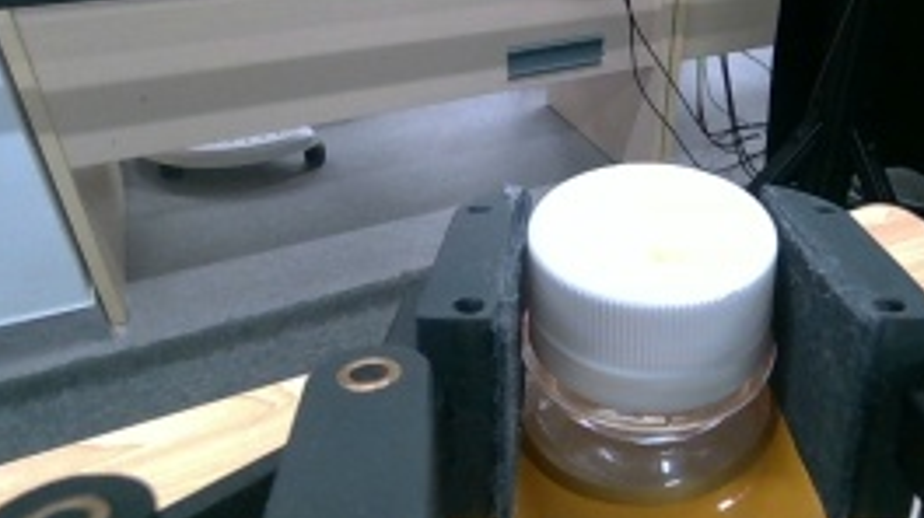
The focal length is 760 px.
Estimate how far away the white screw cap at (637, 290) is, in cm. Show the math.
True size ≈ 2.6 cm
Endpoints: (530, 290), (771, 290)
Apparent size = 771 − 530 = 241 px
Distance = focal length × true size ÷ apparent size = 760 × 2.6 ÷ 241 = 8.2 cm
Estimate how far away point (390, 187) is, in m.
1.830
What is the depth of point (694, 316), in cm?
7.7
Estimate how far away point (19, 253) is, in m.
1.253
